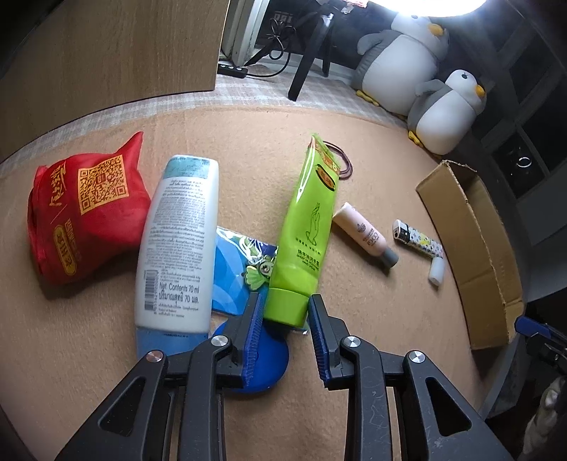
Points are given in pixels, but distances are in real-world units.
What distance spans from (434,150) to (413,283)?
31.9 centimetres

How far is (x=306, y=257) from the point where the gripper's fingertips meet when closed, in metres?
0.029

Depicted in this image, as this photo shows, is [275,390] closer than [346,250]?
Yes

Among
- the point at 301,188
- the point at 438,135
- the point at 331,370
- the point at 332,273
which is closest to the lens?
the point at 331,370

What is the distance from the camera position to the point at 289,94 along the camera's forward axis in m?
0.269

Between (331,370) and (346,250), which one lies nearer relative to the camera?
(331,370)

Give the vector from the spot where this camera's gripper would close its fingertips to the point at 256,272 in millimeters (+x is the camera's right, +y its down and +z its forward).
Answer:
(-19, -13, 16)

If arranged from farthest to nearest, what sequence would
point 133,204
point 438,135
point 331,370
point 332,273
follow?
1. point 438,135
2. point 332,273
3. point 133,204
4. point 331,370

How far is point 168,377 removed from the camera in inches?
2.36

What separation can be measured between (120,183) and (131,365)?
120 millimetres

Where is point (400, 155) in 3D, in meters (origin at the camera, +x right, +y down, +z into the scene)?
(0.190, -0.141, 0.299)

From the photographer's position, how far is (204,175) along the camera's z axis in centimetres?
13.8

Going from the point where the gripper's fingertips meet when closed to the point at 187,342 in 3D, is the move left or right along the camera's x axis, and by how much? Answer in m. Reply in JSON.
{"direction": "left", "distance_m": 0.051}

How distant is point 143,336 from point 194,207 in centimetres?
8.2

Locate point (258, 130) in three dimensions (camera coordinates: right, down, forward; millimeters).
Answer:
(-29, -123, 218)

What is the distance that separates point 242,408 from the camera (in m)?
0.111

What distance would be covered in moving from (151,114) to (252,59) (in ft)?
0.724

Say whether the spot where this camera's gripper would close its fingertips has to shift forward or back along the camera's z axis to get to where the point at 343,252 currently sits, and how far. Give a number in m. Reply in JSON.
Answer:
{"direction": "forward", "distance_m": 0.053}

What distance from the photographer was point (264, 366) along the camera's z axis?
4.51 inches

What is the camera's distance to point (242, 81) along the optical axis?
10.47 inches

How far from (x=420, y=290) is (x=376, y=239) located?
86 mm

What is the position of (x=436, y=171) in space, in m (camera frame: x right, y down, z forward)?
(0.203, -0.092, 0.227)

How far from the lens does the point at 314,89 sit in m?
0.316

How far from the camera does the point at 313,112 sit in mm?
268

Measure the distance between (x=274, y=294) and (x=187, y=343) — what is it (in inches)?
2.23

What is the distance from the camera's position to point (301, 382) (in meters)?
0.130
